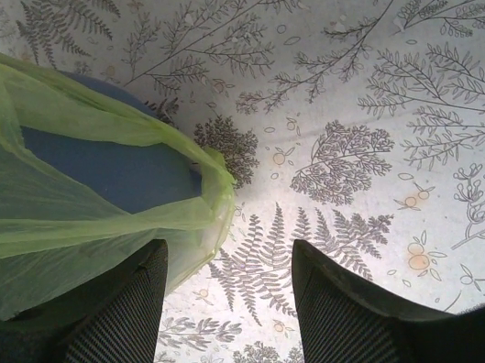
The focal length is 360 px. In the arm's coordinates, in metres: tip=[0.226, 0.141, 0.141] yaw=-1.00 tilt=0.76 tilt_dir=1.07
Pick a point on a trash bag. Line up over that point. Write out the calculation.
Trash bag: pixel (23, 233)
Going straight down, the gripper lands at: (302, 189)
Offset right in the image: about -0.045 m
Offset up in the image: about 0.016 m (measured in the arm's xy plane; from this camera angle, the point appears below the landing spot)
Image right, in the arm's axes = (cos(yaw), sin(yaw)) = (cos(-1.00), sin(-1.00)) = (0.540, -0.841)
Image up, in the arm's axes = (-sin(yaw), cos(yaw)) = (0.841, 0.540)
Move = offset right * image right + offset up * image up = -0.045 * (0.540, -0.841) + 0.016 * (0.841, 0.540) = (-0.011, 0.046) m
New position = tip + move = (0.226, 0.141) + (-0.011, 0.046) = (0.215, 0.187) m
Length of the move = sqrt((-0.011)^2 + 0.046^2) = 0.047 m
Lined up before moving (within 0.02 m)? 0.047 >= 0.02, so no
